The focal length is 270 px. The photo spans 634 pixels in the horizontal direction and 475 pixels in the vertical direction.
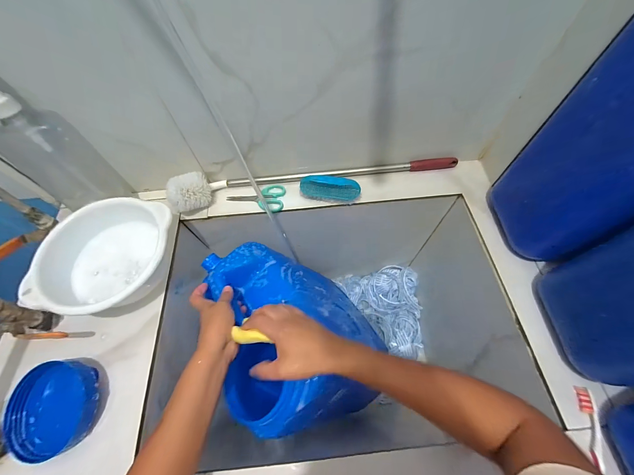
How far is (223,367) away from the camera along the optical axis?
349 millimetres

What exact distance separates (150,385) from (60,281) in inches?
9.05

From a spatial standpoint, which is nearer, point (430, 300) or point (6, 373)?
point (6, 373)

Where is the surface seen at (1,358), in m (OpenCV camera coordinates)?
(-0.522, 0.200, 0.441)

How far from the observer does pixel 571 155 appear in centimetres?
34.6

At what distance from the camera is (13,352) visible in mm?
439

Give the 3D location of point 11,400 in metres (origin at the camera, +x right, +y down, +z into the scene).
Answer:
(-0.429, 0.229, 0.375)

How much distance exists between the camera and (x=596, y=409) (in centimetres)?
36.5

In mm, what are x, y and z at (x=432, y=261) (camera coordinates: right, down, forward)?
(335, 68, 776)

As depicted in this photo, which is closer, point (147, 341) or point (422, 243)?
point (147, 341)

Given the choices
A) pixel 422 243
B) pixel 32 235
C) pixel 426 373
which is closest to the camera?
pixel 426 373

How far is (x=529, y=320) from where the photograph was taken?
432mm

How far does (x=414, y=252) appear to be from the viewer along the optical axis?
0.81m

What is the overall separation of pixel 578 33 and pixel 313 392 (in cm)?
59.0

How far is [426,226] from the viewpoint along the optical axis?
0.77m

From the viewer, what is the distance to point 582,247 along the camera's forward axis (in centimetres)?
36.5

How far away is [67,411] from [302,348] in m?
0.35

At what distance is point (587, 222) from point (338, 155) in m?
0.40

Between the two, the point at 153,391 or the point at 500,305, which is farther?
the point at 500,305

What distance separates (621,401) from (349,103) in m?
0.58

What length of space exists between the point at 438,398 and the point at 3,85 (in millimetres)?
694

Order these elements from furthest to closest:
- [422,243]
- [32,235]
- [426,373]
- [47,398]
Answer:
[422,243] → [32,235] → [47,398] → [426,373]

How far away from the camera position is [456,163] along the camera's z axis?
57.4 cm
